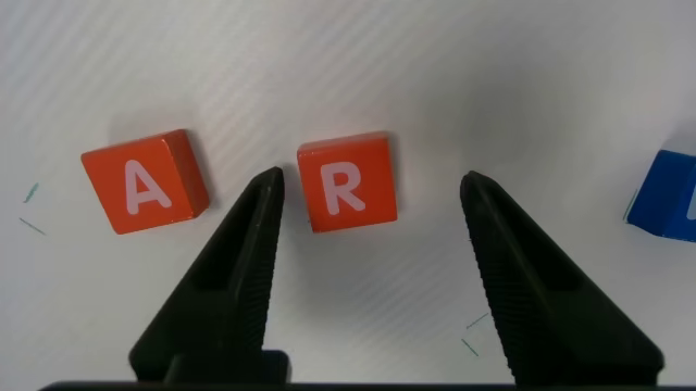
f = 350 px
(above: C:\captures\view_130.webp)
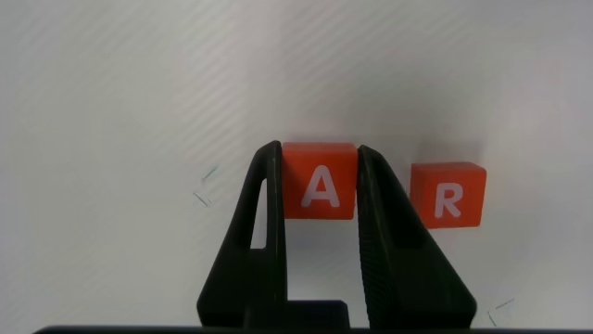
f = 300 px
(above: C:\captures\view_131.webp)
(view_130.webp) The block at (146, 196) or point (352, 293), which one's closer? block at (146, 196)
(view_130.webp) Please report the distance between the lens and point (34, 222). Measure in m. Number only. 0.135
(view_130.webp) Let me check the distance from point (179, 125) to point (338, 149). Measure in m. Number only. 0.059
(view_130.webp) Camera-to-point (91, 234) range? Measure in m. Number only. 0.137
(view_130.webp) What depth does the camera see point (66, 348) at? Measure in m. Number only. 0.153
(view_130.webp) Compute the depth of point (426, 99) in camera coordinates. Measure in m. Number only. 0.122
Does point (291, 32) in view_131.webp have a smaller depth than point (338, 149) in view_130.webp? no
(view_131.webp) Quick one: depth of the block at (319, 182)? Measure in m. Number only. 0.121
